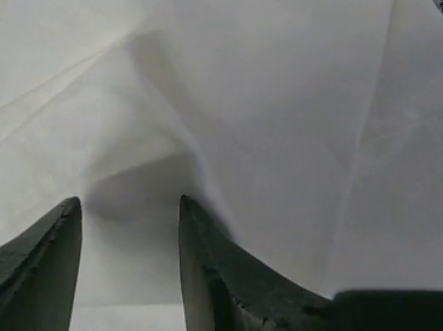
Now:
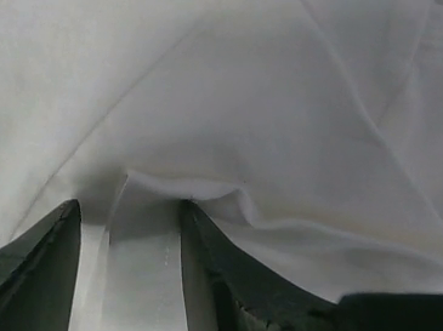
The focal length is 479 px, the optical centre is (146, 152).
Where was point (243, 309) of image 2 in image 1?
on the gripper
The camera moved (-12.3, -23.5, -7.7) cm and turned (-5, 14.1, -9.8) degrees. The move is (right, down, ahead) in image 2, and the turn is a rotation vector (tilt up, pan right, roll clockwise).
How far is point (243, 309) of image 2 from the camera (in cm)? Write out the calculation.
Same point in image 1: it moves with the camera, so can't triangulate
Estimated depth ≈ 6.6 cm
